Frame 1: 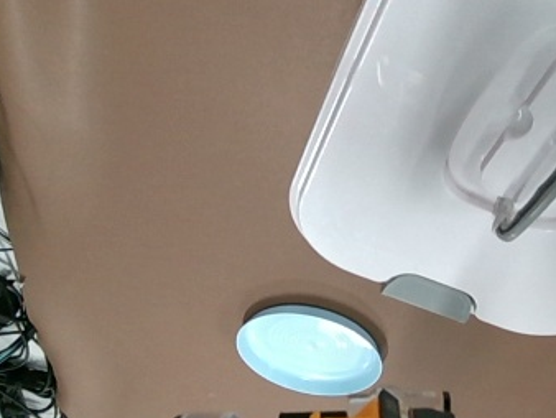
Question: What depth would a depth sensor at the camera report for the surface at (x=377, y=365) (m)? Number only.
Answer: 0.774

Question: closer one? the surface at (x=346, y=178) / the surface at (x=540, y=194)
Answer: surface at (x=540, y=194)

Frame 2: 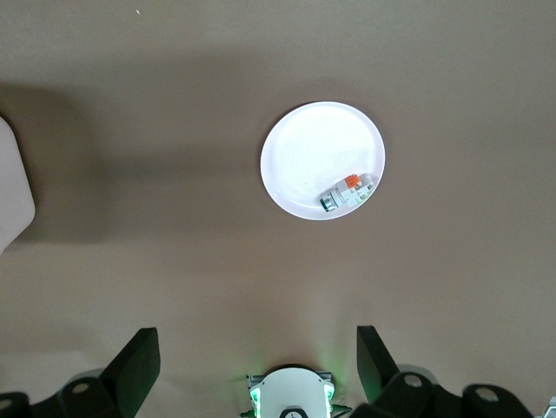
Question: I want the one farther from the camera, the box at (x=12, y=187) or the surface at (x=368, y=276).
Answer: surface at (x=368, y=276)

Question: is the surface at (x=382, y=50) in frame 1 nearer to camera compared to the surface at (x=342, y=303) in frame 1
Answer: Yes.

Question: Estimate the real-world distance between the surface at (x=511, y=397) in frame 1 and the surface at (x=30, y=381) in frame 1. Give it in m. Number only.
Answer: 0.734

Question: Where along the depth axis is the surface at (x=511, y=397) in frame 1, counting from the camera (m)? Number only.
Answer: 0.775

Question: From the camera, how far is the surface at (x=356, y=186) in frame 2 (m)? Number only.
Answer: 0.499

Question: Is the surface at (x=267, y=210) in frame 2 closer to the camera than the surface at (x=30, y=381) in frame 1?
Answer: Yes.

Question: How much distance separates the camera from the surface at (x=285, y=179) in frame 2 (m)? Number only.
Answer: 0.523

